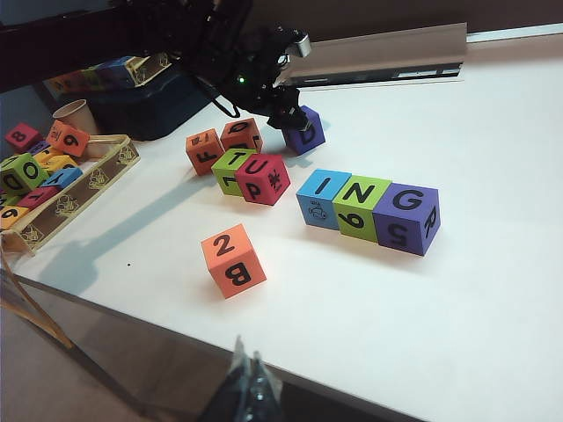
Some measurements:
### How far is pixel (278, 163) from me, looking through this camera in centimeters? Tell me briefly.
Looks like 53.7 cm.

### Which one's further back, pixel (265, 331) or the purple block at (305, 130)? Tell me briefly.
The purple block at (305, 130) is the more distant one.

### Pixel (440, 265) vs pixel (3, 198), which is nearer the lens? Tell me briefly.
Pixel (440, 265) sits closer.

### distance from camera to pixel (536, 251) in centimeters? Tell me briefly.
Roughly 37.5 cm from the viewpoint.

### Using depth, how far is pixel (3, 198) from the purple block at (305, 130) in centimeters? Tell me briefly.
Just about 55.2 cm.

### Which has the larger distance to the camera, pixel (298, 345) or pixel (332, 172)? Tell me briefly.
Pixel (332, 172) lies farther out.

